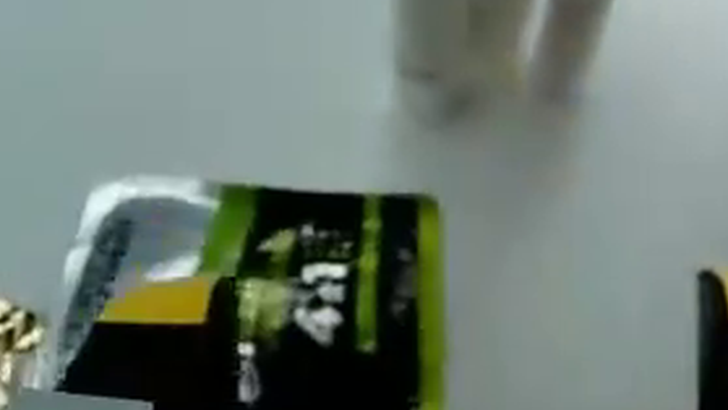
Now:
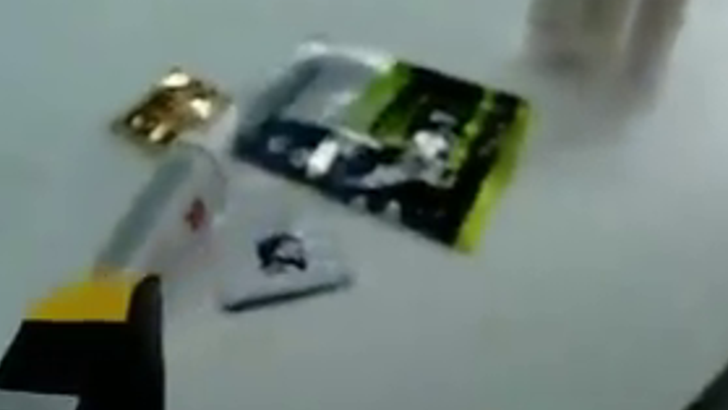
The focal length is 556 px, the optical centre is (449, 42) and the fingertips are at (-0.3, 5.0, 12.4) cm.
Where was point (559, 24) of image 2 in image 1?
[443, 68]
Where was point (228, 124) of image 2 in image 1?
[42, 364]
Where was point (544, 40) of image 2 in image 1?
[425, 95]
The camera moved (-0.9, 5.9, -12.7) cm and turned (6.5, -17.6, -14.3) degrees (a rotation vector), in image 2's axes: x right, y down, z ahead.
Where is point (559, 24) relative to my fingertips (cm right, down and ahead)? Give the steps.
In image 1: (443, 68)
Lens distortion: small
Without the rotation = (443, 68) rotated by (-6.5, 17.6, 14.3) degrees = (603, 154)
Shift in y = 154 - 24 = 130 px
Pixels from centre = 154 - 42 = 112 px
Depth = (focal length * move down - pixels from centre * move ahead) / shift = (556 * 5.9 - 112 * (-12.7)) / 130 = (3280.4 - (-1422.4)) / 130 = 4702.8 / 130 = 36.2 cm
Right of the camera = (x - centre x) * depth / focal length = (559 - 449) * 36.2 / 556 = 7.2 cm
Down from the camera = (y - centre y) * depth / focal length = (24 - 42) * 36.2 / 556 = -1.2 cm
Offset = (right, down, depth) - fingertips = (7.2, -1.2, 36.2) - (-0.3, 5.0, 12.4) = (7.5, -6.2, 23.8) cm
Would the fingertips close on that exact spot? no
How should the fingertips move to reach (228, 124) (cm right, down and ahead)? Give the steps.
In image 1: (42, 364)
Lens distortion: too large to triangulate
Depth: about 28.4 cm
Right of the camera: about -12.1 cm
Down from the camera: about 4.5 cm
Offset = (right, down, depth) - fingertips = (-12.1, 4.5, 28.4) - (-0.3, 5.0, 12.4) = (-11.8, -0.5, 16.0) cm
Would the fingertips close on that exact spot? no
